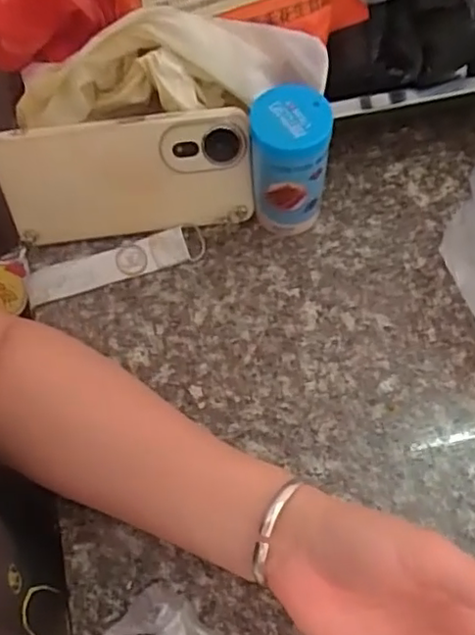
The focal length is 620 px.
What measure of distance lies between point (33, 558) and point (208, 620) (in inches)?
5.20

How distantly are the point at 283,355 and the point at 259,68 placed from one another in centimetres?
18.2

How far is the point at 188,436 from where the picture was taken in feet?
1.026

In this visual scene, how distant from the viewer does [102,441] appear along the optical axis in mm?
308

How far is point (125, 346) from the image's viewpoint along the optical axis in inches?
16.41

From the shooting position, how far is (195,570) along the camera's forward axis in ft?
1.140

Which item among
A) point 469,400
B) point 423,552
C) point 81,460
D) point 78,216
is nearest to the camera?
point 423,552

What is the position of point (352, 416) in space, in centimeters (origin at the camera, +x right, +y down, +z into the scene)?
(7.3, 6.4, 38.7)

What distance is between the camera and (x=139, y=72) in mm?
409

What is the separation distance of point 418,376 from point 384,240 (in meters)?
0.106

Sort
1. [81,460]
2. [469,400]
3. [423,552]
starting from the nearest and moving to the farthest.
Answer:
[423,552] → [81,460] → [469,400]

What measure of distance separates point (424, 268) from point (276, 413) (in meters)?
0.149

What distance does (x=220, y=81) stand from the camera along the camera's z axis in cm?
41.6

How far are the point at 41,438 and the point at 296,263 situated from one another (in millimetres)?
215

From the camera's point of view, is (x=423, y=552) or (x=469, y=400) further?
(x=469, y=400)

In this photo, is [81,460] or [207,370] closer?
[81,460]

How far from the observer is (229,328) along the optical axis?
41.8 cm

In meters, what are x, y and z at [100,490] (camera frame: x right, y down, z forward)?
(-0.070, 0.090, 0.312)

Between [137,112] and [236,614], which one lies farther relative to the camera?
[137,112]

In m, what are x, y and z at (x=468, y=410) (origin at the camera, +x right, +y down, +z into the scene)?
(0.148, 0.060, 0.386)

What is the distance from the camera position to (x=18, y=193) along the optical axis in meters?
0.428

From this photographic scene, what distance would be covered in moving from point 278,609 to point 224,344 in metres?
0.169

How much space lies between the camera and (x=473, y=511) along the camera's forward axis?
0.356 metres
